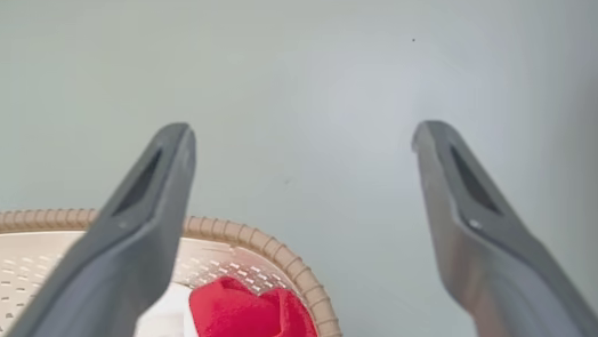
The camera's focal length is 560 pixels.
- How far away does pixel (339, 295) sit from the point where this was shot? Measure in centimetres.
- It's roughly 37.7 centimetres from the lens.
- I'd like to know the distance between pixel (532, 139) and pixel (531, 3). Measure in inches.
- My estimate is 4.6 inches.
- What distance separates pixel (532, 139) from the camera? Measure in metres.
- Pixel (532, 139) sits about 0.390 metres away.
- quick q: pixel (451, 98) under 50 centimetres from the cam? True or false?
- True
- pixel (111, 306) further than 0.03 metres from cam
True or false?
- True
